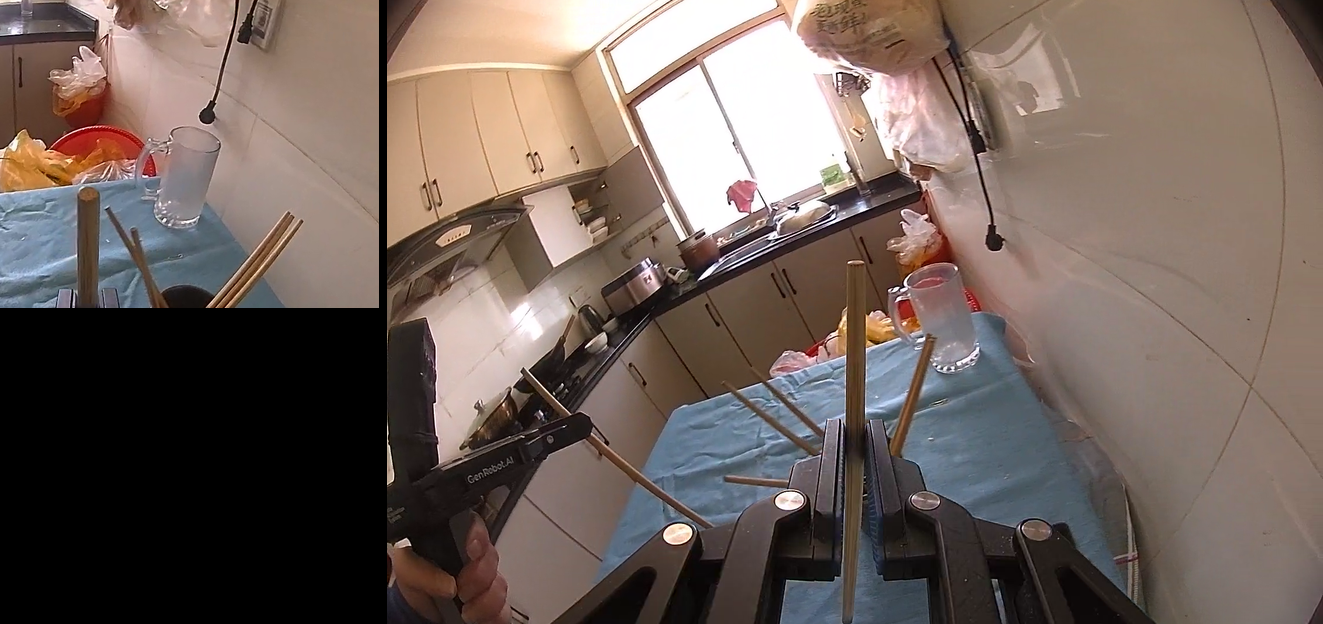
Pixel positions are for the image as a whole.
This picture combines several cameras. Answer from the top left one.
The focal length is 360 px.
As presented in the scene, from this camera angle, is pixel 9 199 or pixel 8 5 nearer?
pixel 9 199

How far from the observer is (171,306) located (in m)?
0.353

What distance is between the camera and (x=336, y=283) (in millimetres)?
547

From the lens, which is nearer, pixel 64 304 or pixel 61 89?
pixel 64 304

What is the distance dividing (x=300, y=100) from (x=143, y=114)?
62.3cm

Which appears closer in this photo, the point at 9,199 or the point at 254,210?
the point at 9,199

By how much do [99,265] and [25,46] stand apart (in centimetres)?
110.8

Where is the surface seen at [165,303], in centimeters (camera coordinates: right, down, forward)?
(-1.9, 14.6, 33.3)

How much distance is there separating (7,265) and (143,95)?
30.43 inches

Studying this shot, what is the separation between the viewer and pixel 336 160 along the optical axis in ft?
1.811

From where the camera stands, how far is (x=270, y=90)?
26.06 inches

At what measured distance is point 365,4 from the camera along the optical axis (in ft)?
1.507

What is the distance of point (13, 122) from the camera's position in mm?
1395

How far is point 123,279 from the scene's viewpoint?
1.518ft

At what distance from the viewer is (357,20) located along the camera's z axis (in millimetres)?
479

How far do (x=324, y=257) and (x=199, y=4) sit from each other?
0.525 metres

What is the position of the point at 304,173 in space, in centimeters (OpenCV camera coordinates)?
(20.4, 2.8, 61.1)
